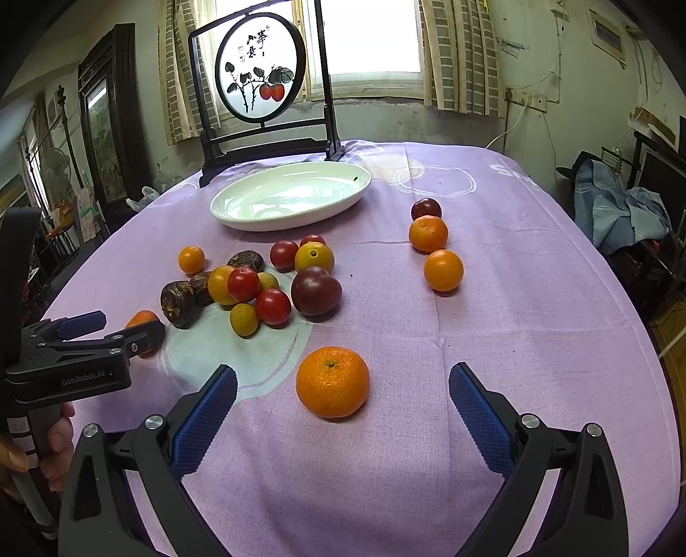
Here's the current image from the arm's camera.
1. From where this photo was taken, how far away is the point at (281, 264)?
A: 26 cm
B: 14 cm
A
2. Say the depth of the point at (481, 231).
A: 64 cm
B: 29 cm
B
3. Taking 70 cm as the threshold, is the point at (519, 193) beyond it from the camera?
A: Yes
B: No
B
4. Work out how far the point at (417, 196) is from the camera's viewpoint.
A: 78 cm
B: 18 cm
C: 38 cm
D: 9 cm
C
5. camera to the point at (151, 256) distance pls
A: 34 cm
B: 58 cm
A
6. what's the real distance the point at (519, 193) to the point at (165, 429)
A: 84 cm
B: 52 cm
B
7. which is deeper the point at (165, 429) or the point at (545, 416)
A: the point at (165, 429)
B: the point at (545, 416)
B
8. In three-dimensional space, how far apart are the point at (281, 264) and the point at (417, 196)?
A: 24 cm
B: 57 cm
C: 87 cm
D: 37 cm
A
